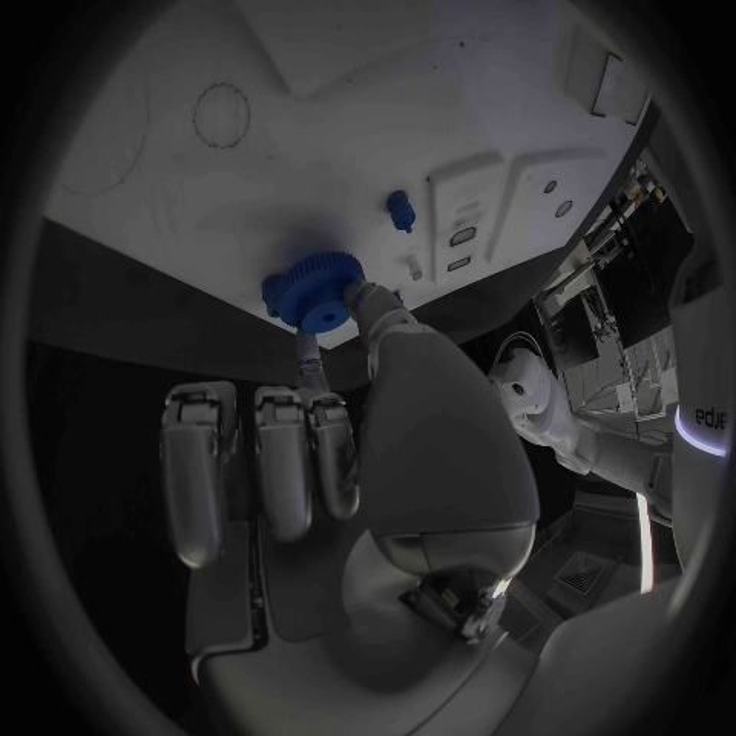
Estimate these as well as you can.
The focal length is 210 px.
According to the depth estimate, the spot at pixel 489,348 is 1206 millimeters from the camera.
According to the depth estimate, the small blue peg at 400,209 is 106 millimeters from the camera.
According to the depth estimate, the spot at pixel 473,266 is 201 millimeters from the camera.
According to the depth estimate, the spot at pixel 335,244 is 132 millimeters from the camera.
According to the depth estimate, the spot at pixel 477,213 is 126 millimeters from the camera.
